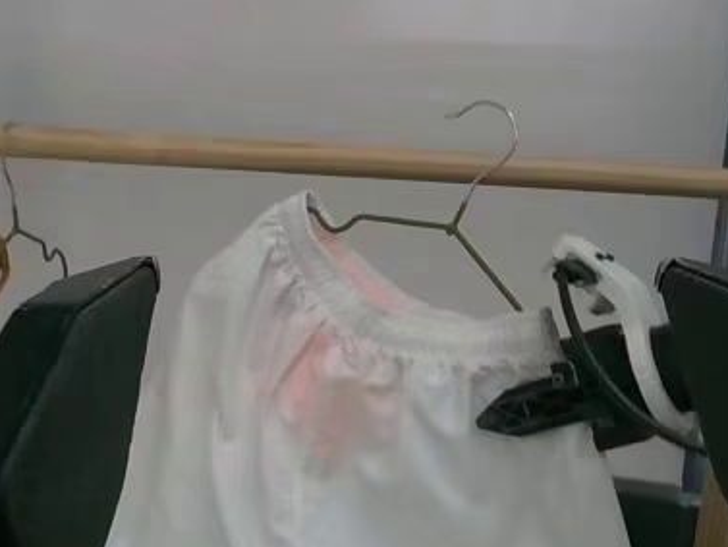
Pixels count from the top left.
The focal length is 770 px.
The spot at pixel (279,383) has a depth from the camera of 53 cm.
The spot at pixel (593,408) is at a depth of 44 cm.
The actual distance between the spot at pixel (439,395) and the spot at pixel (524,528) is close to 10 cm.
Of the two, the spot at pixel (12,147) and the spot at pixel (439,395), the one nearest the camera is the spot at pixel (439,395).
